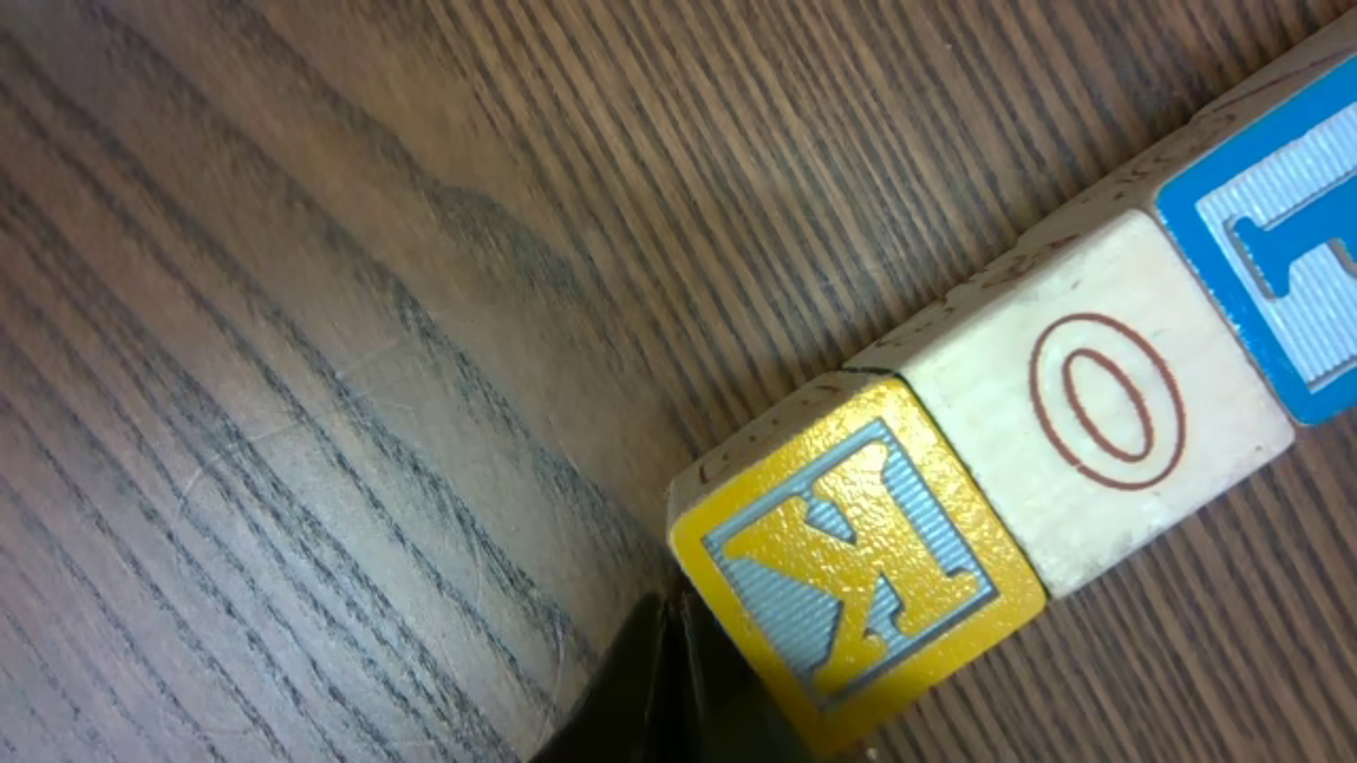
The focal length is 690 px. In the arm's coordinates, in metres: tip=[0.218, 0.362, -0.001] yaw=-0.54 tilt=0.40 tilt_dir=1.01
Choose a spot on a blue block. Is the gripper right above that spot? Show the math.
Blue block: at (1298, 213)
Spot straight below the gripper: (670, 610)
Gap right in the picture ≈ 0.069 m
Gap up in the picture ≈ 0.054 m
Picture right, in the arm's axes = (cos(yaw), sin(yaw)) = (cos(-0.54), sin(-0.54)) = (0.858, -0.514)
Picture up, in the arm's axes = (-sin(yaw), cos(yaw)) = (0.514, 0.858)
Move = gap right × picture right + gap up × picture up = 0.069 × (0.858, -0.514) + 0.054 × (0.514, 0.858) = (0.087, 0.011) m
Target = tip + move = (0.218, 0.362) + (0.087, 0.011) = (0.305, 0.373) m
Length of the move = √(0.087² + 0.011²) = 0.088 m
Lined up (within 0.02 m)? 0.088 ≥ 0.02, so no
